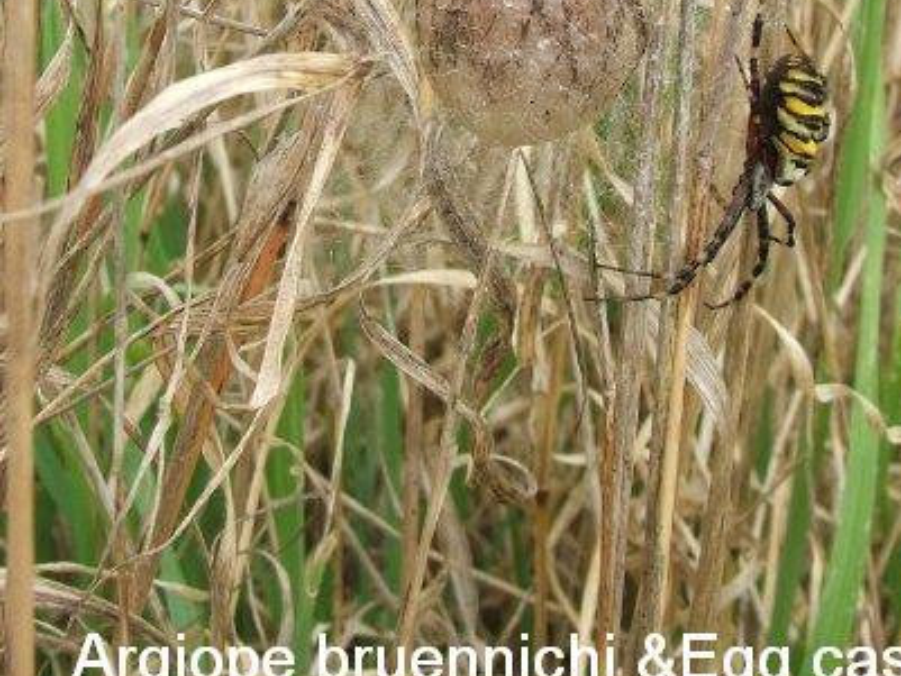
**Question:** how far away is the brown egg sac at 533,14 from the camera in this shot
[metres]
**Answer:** I'd estimate 0.204 metres.

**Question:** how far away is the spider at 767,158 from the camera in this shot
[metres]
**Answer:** I'd estimate 0.247 metres.

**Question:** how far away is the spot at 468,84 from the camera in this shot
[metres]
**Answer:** I'd estimate 0.207 metres.

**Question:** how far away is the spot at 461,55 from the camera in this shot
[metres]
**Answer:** I'd estimate 0.207 metres.

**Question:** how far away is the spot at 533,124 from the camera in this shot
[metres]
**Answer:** I'd estimate 0.205 metres.

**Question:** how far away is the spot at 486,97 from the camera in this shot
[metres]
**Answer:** I'd estimate 0.206 metres.

